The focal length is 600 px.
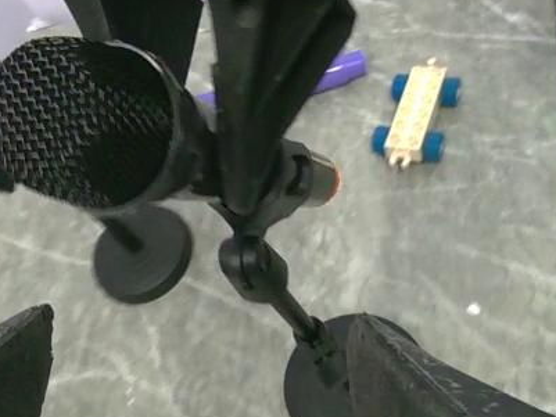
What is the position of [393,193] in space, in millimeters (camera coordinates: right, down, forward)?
(104, -13, 566)

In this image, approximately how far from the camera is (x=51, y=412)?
0.54 m

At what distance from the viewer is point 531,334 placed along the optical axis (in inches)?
18.33

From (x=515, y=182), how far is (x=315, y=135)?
19.6cm

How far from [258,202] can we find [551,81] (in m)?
0.45

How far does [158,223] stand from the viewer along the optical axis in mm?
603

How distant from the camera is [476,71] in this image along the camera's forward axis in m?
0.61

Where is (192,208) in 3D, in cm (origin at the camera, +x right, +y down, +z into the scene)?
(-9.1, 0.1, 62.2)

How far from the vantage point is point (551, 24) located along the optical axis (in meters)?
0.62

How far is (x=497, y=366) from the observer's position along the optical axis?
459 mm

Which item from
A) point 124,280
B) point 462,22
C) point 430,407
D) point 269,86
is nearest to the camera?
point 430,407

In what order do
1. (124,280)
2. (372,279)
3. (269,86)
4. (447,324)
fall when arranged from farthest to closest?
(124,280) > (372,279) > (447,324) > (269,86)

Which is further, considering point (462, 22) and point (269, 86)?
point (462, 22)

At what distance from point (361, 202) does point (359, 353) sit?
0.44 m

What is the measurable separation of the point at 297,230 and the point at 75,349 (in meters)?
0.25

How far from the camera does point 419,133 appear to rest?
1.829 feet

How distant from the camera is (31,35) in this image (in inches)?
35.16

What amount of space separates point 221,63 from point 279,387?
0.37m

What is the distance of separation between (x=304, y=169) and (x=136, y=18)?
102 millimetres

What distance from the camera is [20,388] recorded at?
0.389 ft

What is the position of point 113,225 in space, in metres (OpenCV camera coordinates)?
(-0.156, 0.016, 0.553)

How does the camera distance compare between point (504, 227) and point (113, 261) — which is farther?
point (113, 261)

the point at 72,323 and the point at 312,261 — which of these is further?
the point at 72,323
